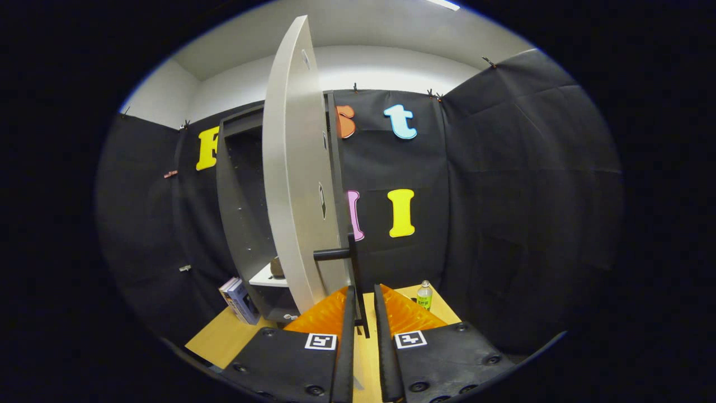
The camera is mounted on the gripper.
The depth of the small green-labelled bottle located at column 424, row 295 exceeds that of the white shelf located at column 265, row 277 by 82 millimeters.
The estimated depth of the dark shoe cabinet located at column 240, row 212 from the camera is 544 millimeters.
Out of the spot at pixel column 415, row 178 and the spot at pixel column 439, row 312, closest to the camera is the spot at pixel column 439, row 312.
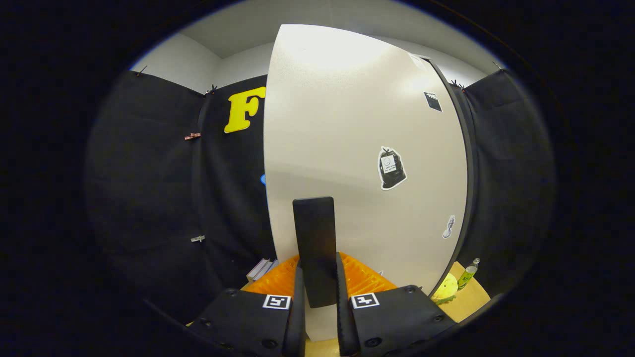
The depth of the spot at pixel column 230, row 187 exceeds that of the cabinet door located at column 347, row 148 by 655 millimeters.
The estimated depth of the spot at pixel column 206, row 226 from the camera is 766 millimeters.
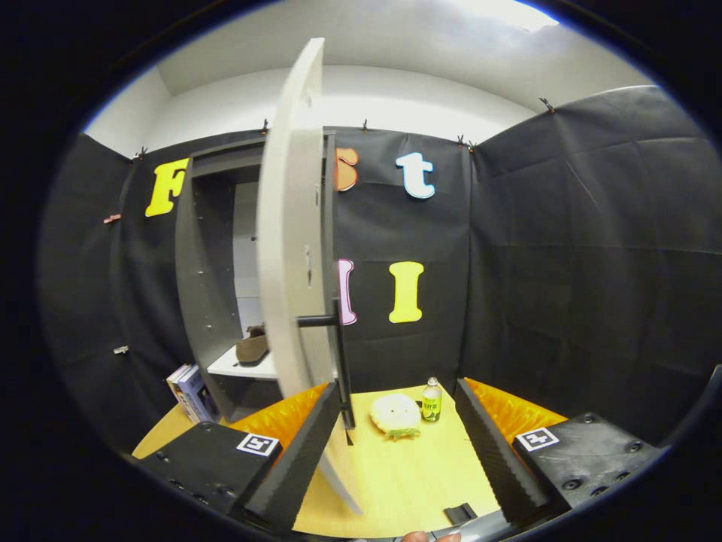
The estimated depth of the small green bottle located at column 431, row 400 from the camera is 660 millimeters.
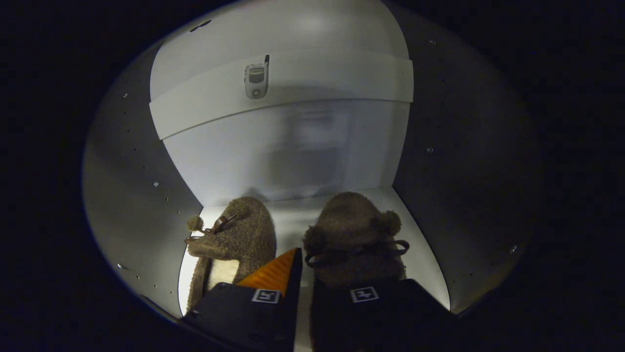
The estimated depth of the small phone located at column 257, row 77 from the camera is 119 millimeters.
